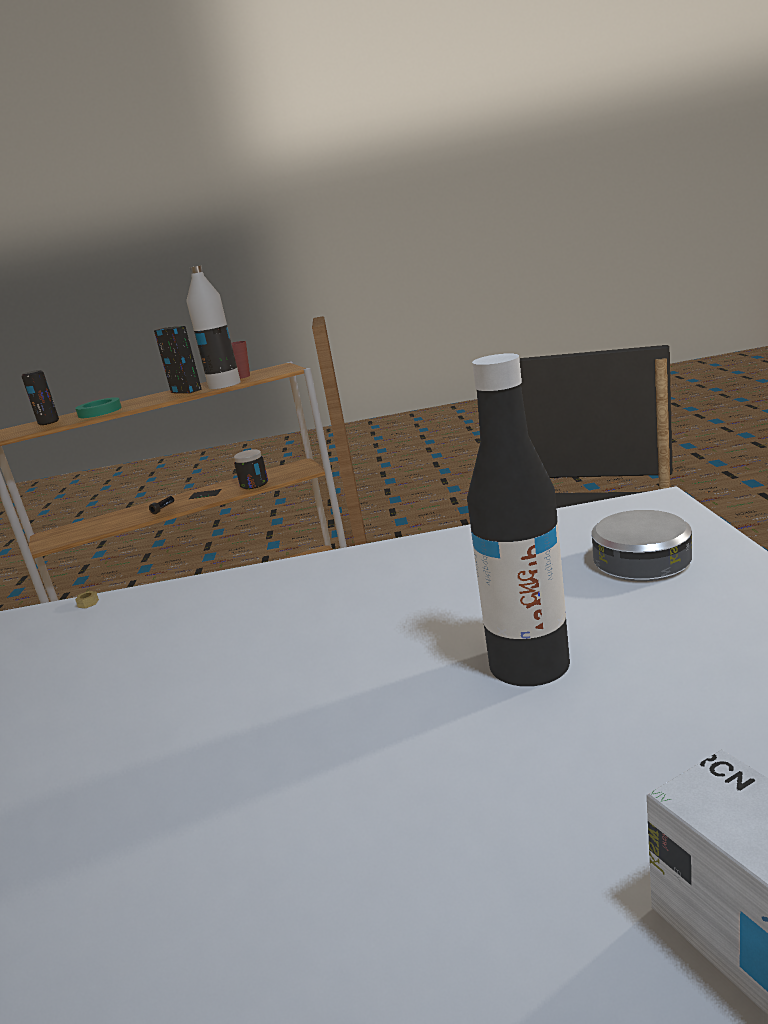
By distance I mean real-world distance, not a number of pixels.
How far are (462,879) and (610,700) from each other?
0.17 metres

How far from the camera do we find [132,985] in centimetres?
36.2

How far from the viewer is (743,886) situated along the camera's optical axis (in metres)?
0.29

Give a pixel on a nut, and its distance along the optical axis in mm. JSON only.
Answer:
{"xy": [87, 599], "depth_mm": 781}

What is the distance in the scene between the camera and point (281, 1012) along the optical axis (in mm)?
337

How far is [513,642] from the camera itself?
1.708 ft

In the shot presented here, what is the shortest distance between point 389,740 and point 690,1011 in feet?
0.77

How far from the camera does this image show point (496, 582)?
0.51 m

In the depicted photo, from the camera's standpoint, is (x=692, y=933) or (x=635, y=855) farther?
(x=635, y=855)

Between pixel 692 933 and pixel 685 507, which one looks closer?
pixel 692 933

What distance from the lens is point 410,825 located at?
428 millimetres

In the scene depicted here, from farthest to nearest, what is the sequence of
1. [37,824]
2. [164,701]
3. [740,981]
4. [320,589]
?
[320,589] > [164,701] > [37,824] > [740,981]

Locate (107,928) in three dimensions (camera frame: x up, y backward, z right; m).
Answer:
(-0.223, -0.396, -0.148)

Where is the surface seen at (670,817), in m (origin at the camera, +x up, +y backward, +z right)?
(-0.132, -0.318, 0.123)

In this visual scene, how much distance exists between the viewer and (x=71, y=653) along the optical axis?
0.69m

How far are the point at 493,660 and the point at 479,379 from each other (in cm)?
20.7

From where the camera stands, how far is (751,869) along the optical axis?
285mm

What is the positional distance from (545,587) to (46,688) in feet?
1.44
